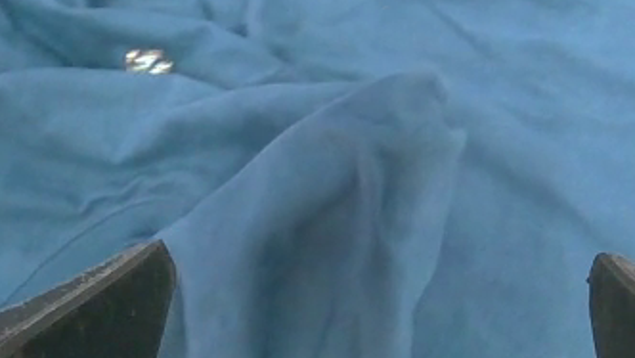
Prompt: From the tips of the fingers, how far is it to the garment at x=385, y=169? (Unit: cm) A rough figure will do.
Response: 9 centimetres

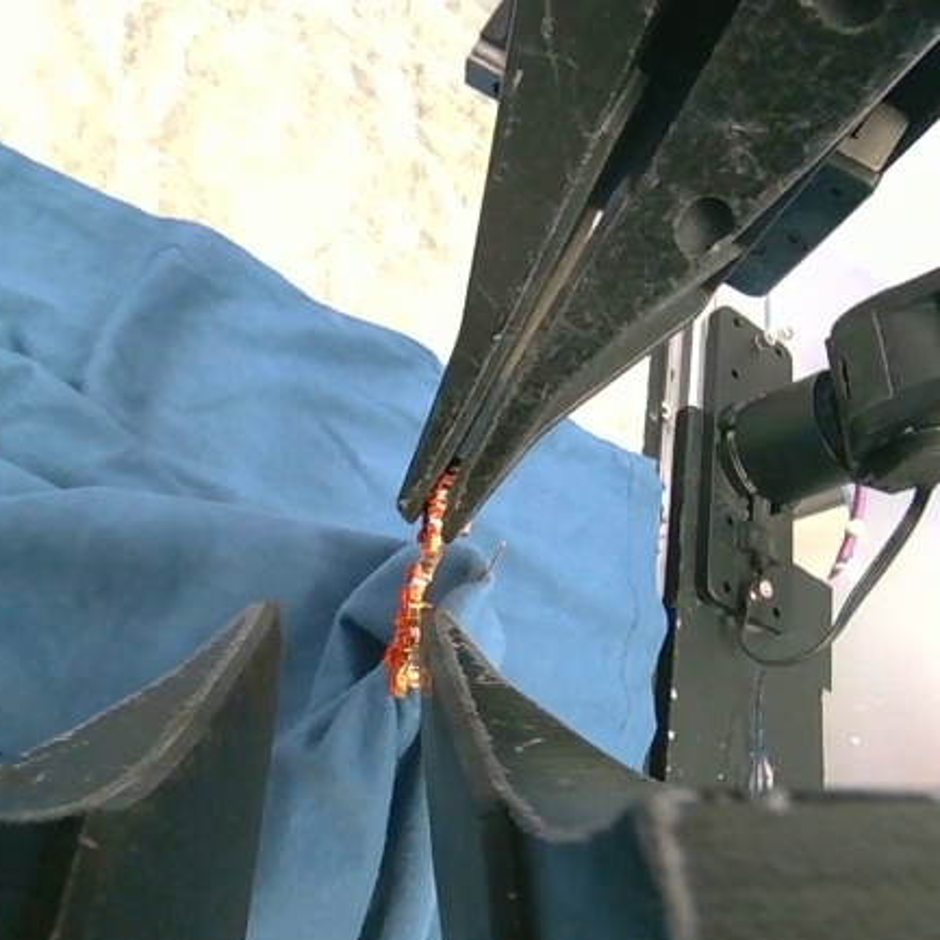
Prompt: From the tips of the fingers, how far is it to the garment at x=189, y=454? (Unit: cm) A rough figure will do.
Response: 19 centimetres

